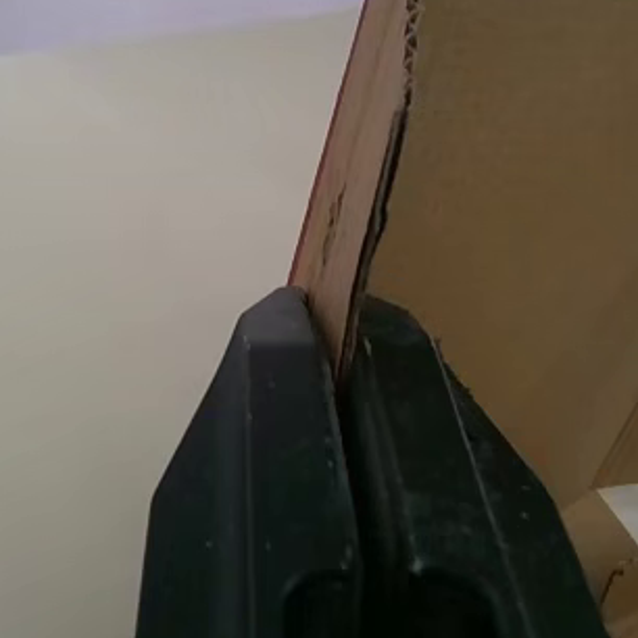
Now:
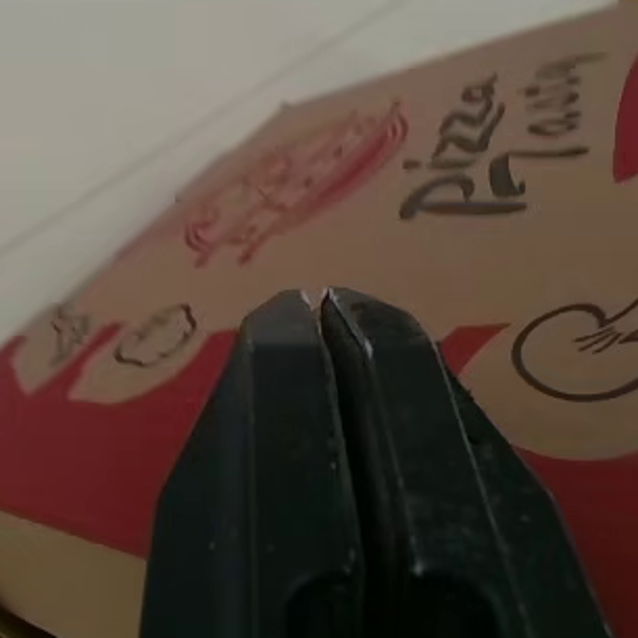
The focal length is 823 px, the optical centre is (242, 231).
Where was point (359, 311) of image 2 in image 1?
on the gripper
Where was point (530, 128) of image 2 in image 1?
out of view
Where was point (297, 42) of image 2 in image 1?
hidden
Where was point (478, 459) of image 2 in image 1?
on the gripper
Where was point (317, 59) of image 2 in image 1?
hidden
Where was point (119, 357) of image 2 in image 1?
out of view
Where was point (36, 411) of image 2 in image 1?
out of view
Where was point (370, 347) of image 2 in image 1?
on the gripper
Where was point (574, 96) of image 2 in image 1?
out of view
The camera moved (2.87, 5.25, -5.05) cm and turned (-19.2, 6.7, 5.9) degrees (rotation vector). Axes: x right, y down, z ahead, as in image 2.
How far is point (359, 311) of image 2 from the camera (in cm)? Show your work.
Match in image 1: it moves with the camera, so can't triangulate
Estimated depth ≈ 8.7 cm
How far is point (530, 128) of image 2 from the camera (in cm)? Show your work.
Match in image 1: out of view, so can't triangulate
Estimated depth ≈ 15.7 cm
